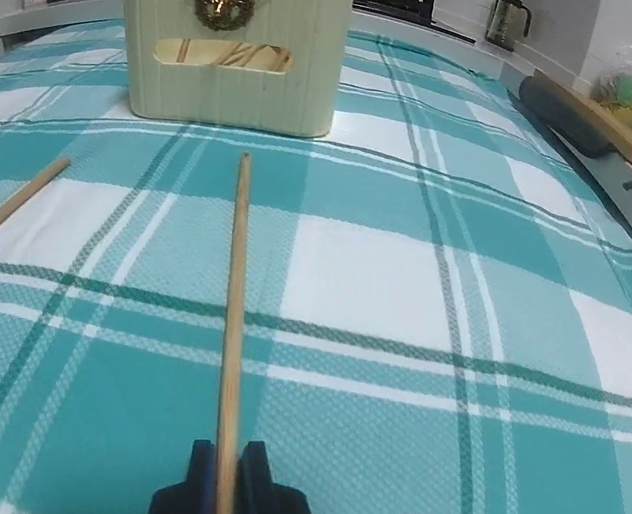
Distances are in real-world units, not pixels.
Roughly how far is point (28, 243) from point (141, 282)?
0.069 metres

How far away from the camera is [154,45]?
9.81 inches

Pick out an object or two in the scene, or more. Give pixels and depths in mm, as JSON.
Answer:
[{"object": "utensil holder", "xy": [237, 59], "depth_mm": 267}, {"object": "tablecloth", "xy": [400, 255], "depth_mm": 210}]

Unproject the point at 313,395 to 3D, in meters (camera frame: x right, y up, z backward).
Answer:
(0.000, -0.048, -0.138)

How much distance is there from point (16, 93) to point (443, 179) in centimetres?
42.1

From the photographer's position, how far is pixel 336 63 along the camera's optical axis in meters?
0.268

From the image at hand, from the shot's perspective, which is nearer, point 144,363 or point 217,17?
point 144,363

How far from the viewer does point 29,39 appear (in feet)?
2.122

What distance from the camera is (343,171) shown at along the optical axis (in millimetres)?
264

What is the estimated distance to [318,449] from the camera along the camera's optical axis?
0.123 metres

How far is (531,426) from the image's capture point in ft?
0.484

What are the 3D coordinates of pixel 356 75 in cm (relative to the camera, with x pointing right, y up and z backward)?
(5.7, 22.2, -46.7)

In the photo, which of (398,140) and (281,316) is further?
(398,140)

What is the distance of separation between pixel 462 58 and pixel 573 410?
702 millimetres

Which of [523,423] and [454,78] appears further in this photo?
[454,78]

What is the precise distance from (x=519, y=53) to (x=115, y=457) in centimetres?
129.7

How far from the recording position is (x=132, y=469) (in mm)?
103

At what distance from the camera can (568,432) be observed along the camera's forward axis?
0.490 feet
